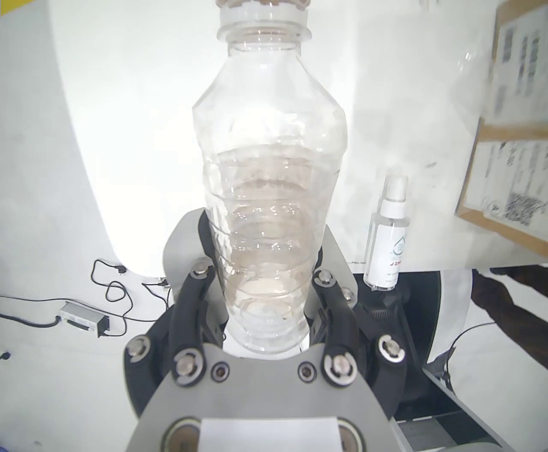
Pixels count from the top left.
Distance of pixel 453,413 from the lens? (in cm) Just the number.
Answer:
48.5
How far is pixel 462,82 from me, looking through this camera? (in cm) Just the number.
Answer:
20.1
What distance separates pixel 362,165 from the camera? (in cm) Just the number.
Answer:
24.0
nearer the camera? pixel 89,194 or pixel 71,285
Answer:
pixel 89,194
Give me the depth of pixel 393,379. (in cm) Just the number.
Answer:
6.3
